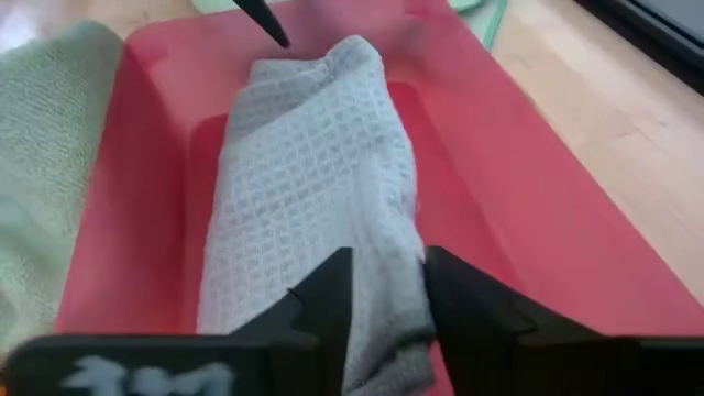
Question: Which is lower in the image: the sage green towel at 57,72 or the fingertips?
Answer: the fingertips

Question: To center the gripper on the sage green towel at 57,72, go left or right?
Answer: left

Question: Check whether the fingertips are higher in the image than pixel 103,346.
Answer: yes

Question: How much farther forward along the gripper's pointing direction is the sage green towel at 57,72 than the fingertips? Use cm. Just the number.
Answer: 5.3

